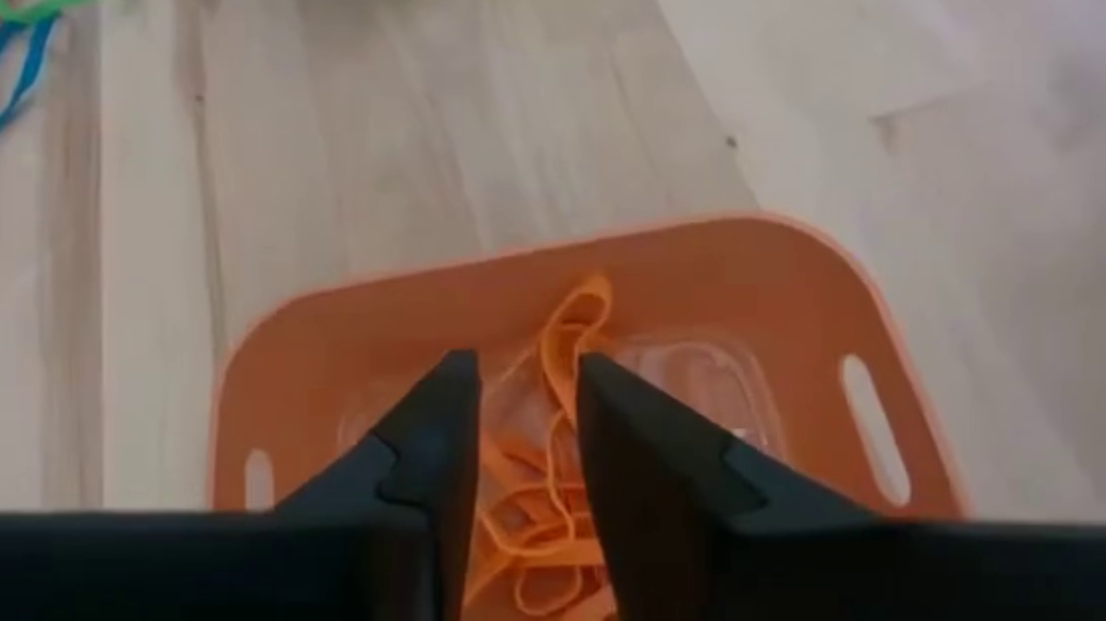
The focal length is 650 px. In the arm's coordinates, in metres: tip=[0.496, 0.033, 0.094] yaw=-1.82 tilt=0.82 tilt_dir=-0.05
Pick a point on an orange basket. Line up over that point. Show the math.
Orange basket: at (299, 351)
Spot straight below the gripper: (570, 452)
Error right in the picture ≈ -0.067 m
Error up in the picture ≈ 0.023 m
Picture right, in the arm's axes = (cos(yaw), sin(yaw)) = (cos(-1.82), sin(-1.82)) = (-0.247, -0.969)
Picture up, in the arm's axes = (-sin(yaw), cos(yaw)) = (0.969, -0.247)
Move = error right · picture right + error up · picture up = -0.067 · (-0.247, -0.969) + 0.023 · (0.969, -0.247) = (0.039, 0.059) m
Goal = tip + move = (0.496, 0.033) + (0.039, 0.059) = (0.535, 0.092) m
Distance to move = √(0.039² + 0.059²) = 0.071 m
Lined up to begin with (within 0.02 m)? 0.071 ≥ 0.02, so no
